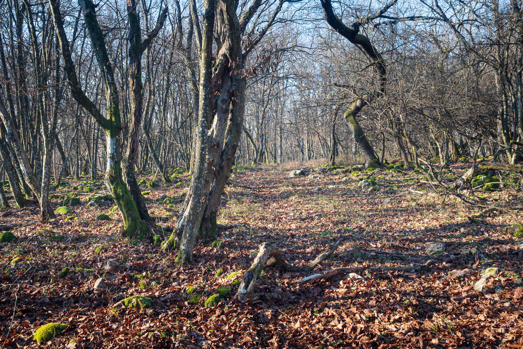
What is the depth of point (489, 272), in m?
4.125
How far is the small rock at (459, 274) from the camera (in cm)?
432.4
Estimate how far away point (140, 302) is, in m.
3.885
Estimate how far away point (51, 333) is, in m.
3.256
